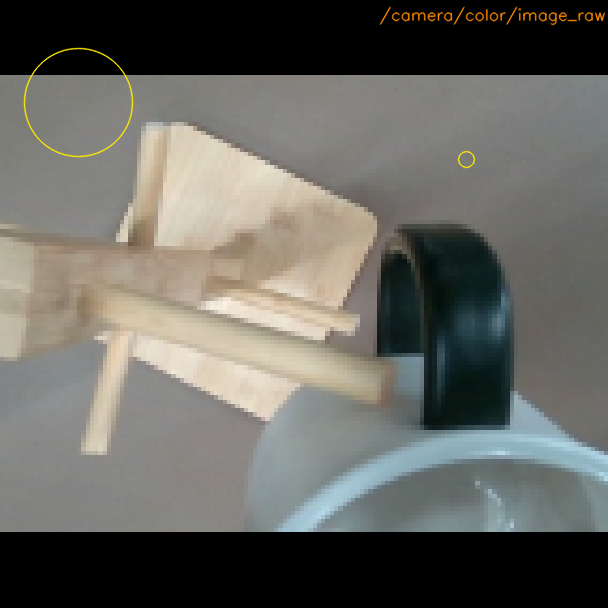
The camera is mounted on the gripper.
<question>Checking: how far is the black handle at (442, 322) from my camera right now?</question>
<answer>Estimated at 117 millimeters.</answer>
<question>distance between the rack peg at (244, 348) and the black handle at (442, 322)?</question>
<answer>Just about 49 millimeters.</answer>
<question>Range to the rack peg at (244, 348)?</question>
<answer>About 149 millimeters.</answer>
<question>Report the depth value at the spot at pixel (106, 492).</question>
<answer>Approximately 489 millimeters.</answer>
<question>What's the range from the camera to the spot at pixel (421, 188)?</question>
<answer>The spot at pixel (421, 188) sits about 467 millimeters away.</answer>
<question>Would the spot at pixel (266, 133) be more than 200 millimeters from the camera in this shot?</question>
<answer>Yes</answer>
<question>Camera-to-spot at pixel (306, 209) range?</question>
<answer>I'd say 461 millimeters.</answer>
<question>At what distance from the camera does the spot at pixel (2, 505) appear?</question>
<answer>Roughly 493 millimeters.</answer>
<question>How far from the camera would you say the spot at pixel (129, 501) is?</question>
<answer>It's 489 millimeters away.</answer>
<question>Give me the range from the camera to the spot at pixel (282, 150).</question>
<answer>Depth: 469 millimeters.</answer>
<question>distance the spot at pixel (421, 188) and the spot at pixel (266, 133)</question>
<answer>About 112 millimeters, straight-line.</answer>
